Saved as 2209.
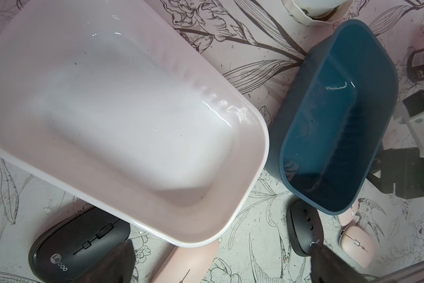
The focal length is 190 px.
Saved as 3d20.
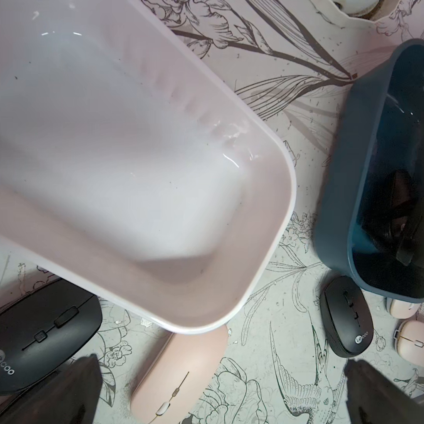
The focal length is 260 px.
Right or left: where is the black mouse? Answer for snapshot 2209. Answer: right
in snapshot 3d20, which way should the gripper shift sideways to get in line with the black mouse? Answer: right
